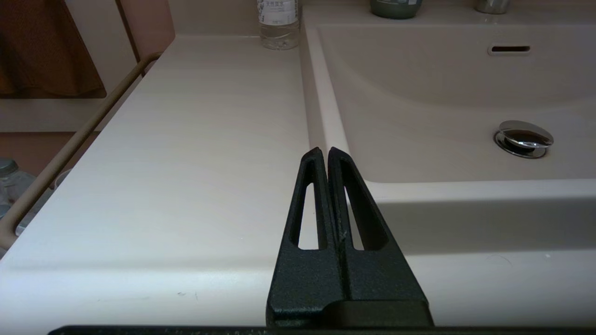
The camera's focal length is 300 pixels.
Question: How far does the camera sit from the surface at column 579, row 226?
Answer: The camera is 0.190 metres from the surface at column 579, row 226.

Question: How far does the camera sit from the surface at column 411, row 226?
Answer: The camera is 0.177 metres from the surface at column 411, row 226.

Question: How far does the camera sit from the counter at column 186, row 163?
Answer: The camera is 0.292 metres from the counter at column 186, row 163.

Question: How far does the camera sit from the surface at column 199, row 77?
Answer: The camera is 0.421 metres from the surface at column 199, row 77.

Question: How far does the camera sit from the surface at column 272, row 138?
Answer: The camera is 0.323 metres from the surface at column 272, row 138.

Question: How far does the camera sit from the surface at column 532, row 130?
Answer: The camera is 0.417 metres from the surface at column 532, row 130.

